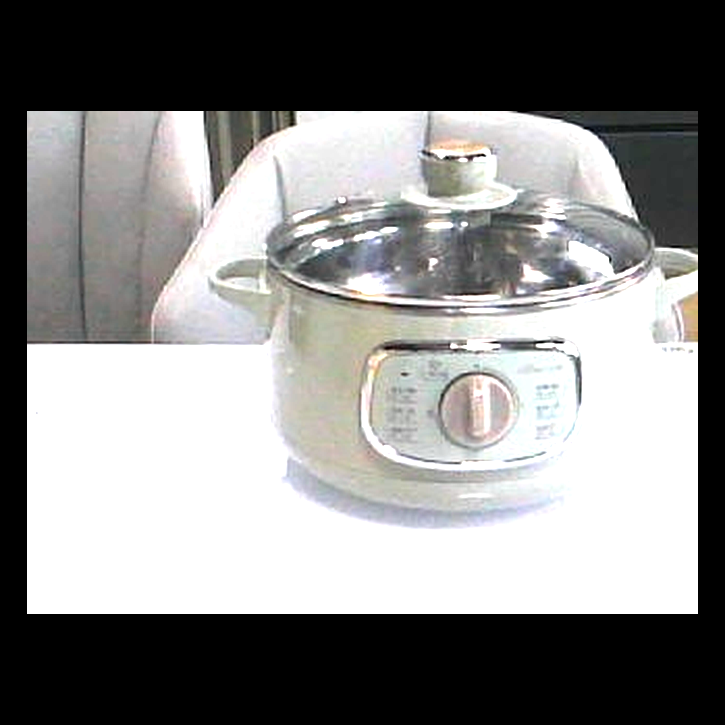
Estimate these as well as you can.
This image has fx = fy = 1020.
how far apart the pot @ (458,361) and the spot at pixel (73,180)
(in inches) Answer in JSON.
{"answer_in": 44.2}

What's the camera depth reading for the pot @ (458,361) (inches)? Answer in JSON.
{"answer_in": 21.1}

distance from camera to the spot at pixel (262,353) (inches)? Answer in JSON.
{"answer_in": 33.7}

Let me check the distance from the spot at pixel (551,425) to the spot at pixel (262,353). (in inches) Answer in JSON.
{"answer_in": 14.1}

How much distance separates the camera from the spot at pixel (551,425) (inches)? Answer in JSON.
{"answer_in": 21.8}

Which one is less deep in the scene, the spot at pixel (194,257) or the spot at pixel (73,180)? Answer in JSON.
{"answer": "spot at pixel (194,257)"}

